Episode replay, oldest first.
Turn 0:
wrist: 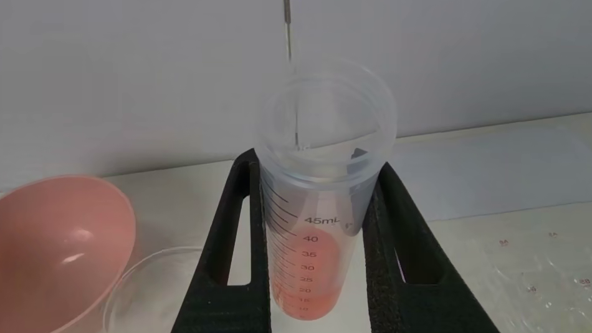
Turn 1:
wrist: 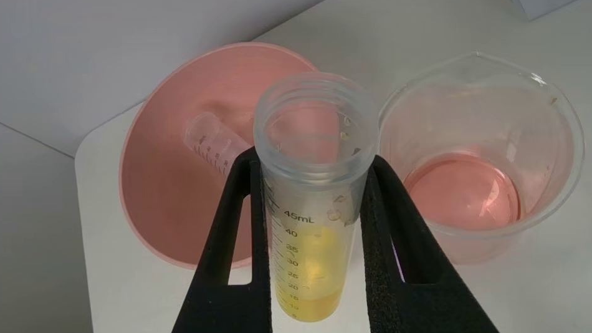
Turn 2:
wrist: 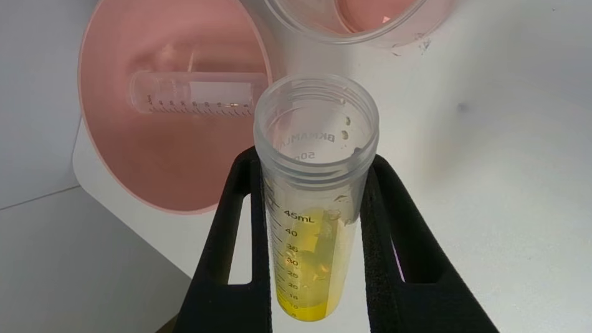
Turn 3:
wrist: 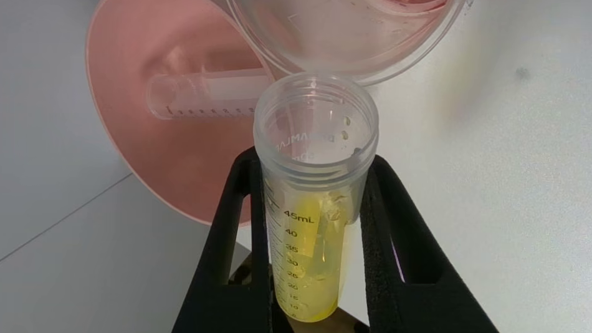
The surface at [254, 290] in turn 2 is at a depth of 7.7 cm.
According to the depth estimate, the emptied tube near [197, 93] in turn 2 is 26.7 cm from the camera.
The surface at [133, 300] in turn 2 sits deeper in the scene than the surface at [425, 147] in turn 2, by 38.4 cm.
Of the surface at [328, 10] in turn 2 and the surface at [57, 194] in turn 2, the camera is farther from the surface at [57, 194] in turn 2.
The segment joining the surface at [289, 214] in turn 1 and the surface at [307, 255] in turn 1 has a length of 2.0 cm.
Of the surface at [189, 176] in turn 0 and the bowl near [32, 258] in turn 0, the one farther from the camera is the surface at [189, 176] in turn 0.
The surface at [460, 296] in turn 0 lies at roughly 7.5 cm from the camera.
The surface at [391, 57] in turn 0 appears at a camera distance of 38.7 cm.
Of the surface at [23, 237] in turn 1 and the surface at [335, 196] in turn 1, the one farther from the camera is the surface at [23, 237] in turn 1.
